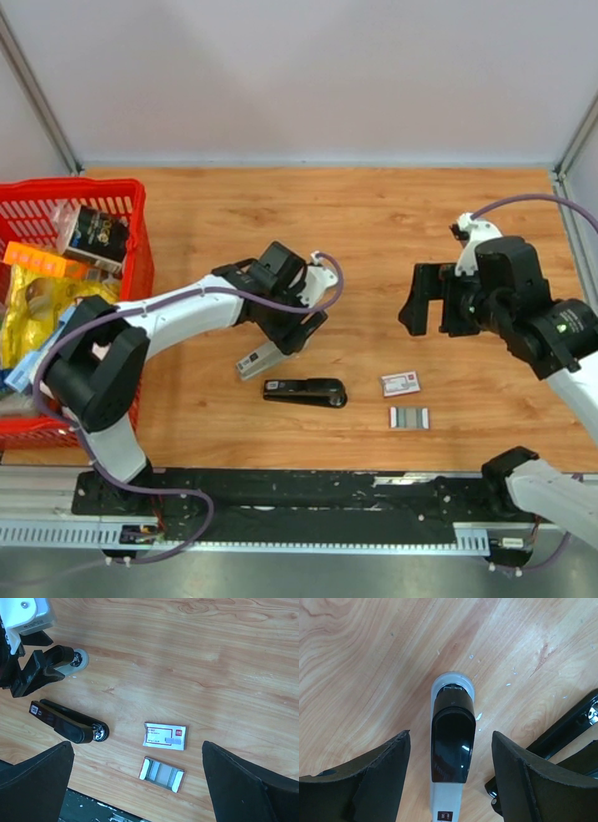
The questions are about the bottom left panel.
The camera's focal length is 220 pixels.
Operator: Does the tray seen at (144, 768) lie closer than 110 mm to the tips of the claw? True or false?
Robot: False
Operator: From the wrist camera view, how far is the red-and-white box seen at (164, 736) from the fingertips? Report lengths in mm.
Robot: About 212 mm
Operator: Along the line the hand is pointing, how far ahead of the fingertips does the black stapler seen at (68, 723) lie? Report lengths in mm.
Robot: About 133 mm
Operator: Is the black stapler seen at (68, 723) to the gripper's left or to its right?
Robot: Left
